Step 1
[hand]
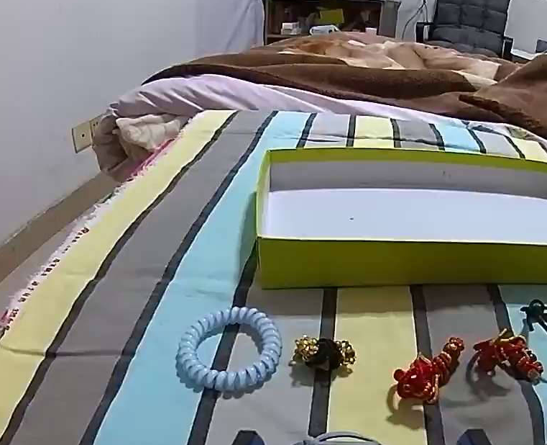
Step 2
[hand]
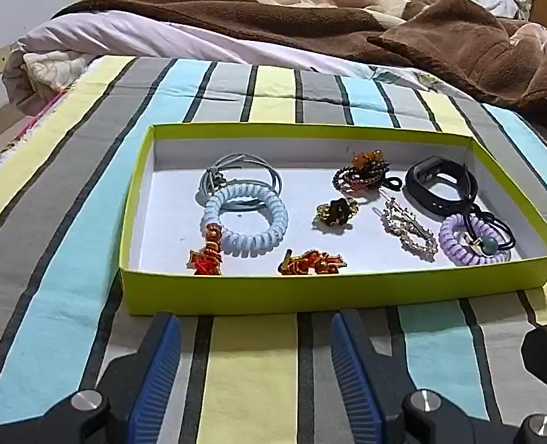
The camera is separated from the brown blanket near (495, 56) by 65.6 cm.
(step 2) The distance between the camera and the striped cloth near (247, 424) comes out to 16.9 cm.
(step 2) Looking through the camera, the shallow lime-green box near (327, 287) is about 20.3 cm away.
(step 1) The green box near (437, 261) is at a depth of 24.5 cm.
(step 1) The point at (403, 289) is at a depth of 25.4 cm.
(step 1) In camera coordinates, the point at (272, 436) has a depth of 17.1 cm.
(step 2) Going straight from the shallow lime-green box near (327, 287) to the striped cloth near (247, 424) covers 7.7 cm.
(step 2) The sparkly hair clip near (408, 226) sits 27.6 cm from the camera.
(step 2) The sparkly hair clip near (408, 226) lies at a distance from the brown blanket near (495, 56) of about 59.4 cm.
